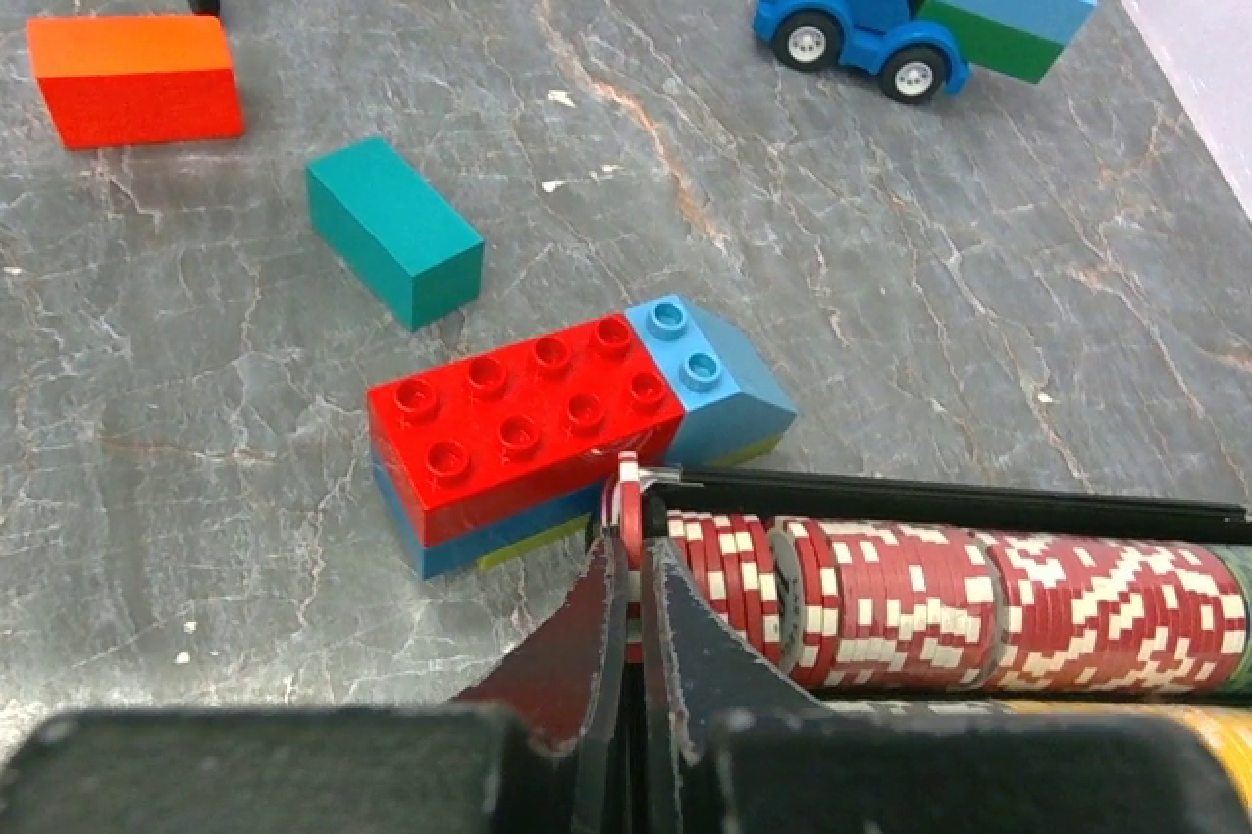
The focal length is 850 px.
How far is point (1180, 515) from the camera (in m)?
0.236
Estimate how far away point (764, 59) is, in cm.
35.8
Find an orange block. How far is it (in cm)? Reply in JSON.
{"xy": [132, 73], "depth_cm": 23.9}
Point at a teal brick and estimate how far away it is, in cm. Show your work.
Location: (409, 248)
Opposite edges: (320, 157), (465, 303)
Span in the image = √((465 - 320)² + (303 - 157)²) = 206 px
Physical span ≈ 5.7 cm
Depth = focal length × physical span / span in the image = 850 × 5.7 / 206 = 23.5 cm
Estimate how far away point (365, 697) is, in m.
0.194
